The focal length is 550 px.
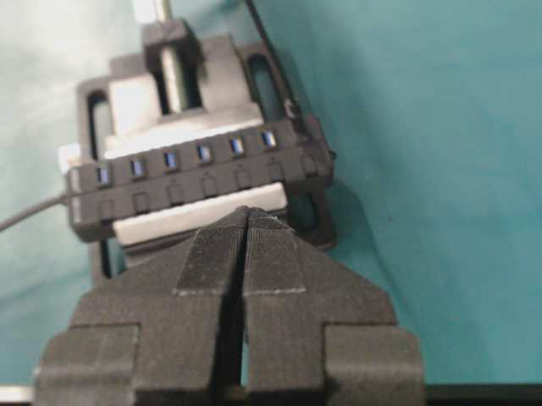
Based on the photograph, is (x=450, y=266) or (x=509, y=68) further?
(x=509, y=68)

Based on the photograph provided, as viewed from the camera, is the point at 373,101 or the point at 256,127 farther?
the point at 373,101

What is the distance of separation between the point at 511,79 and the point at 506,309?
185mm

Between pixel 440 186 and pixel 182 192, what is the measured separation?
7.08 inches

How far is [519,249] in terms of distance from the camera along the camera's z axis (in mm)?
357

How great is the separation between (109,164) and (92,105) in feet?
0.373

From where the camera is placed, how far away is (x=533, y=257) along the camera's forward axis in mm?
354

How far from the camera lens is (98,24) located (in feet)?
1.551

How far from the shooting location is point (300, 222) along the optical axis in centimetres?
37.2

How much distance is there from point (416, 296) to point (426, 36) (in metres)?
0.223

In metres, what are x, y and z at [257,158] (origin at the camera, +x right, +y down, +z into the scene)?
(-0.006, -0.031, 0.335)

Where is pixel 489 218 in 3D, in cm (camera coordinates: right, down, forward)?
(14.9, 0.6, 36.9)

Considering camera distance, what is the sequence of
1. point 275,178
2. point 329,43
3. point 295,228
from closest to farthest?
point 275,178 < point 295,228 < point 329,43

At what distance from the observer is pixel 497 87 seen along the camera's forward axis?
0.419 m

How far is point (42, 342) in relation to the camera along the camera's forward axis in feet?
1.130

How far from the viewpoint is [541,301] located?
340mm

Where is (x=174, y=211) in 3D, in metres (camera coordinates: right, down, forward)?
(-0.054, 0.001, 0.321)

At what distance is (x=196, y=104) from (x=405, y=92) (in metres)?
0.160

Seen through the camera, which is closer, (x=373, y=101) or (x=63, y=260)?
(x=63, y=260)

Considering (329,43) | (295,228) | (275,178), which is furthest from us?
(329,43)

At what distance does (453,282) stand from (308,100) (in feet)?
0.569

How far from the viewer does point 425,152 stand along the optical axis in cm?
39.6

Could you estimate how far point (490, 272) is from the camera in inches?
13.81
